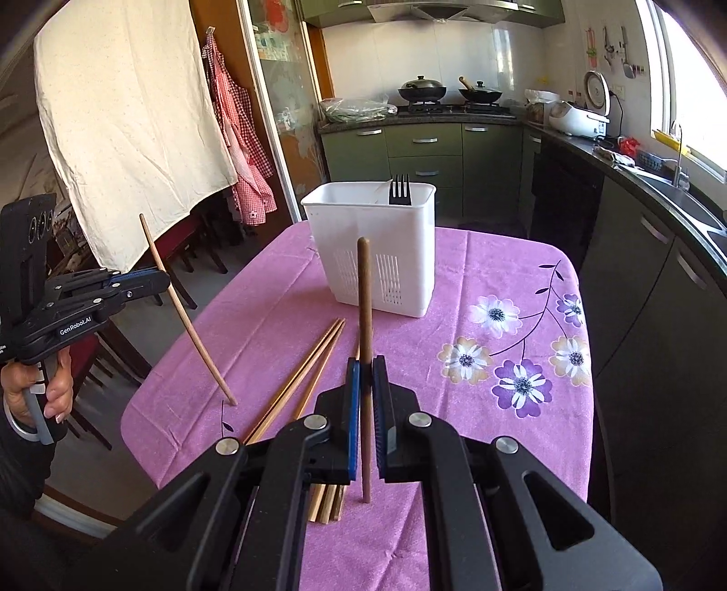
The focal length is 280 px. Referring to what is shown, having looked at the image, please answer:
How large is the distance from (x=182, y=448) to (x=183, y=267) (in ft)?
7.666

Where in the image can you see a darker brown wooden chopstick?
[365, 309]

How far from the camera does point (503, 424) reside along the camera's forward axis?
22.8cm

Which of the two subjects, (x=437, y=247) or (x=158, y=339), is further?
(x=158, y=339)

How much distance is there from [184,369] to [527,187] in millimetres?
1832

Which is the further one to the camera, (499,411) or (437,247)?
(437,247)

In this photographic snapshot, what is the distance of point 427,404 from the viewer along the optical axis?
0.863ft

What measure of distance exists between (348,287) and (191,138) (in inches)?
45.85

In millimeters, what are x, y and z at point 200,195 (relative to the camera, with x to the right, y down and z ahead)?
(-738, -479, 1070)

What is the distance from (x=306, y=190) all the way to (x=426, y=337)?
1.352m

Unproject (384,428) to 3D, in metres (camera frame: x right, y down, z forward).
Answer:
(0.007, 0.037, 0.075)

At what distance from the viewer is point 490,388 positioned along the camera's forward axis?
26.1cm

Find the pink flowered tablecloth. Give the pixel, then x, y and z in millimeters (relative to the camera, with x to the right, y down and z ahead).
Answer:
[454,282], at (135, -25, 389)

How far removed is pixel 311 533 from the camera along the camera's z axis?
181 millimetres

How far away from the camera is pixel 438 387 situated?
10.86 inches

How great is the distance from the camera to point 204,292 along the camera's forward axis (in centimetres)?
176.8

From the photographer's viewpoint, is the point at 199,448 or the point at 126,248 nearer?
the point at 199,448

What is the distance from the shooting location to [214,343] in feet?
1.236

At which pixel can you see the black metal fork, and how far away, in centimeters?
[400, 190], 29.2 centimeters

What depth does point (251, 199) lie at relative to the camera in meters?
1.161
